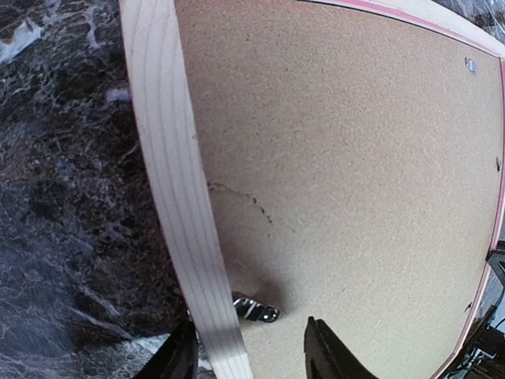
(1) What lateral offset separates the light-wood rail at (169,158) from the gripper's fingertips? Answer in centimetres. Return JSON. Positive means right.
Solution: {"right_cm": -2.3}
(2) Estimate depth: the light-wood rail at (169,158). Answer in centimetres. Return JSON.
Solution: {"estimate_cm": 7.2}
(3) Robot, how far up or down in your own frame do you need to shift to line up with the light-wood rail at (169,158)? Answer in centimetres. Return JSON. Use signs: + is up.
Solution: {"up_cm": 6.6}
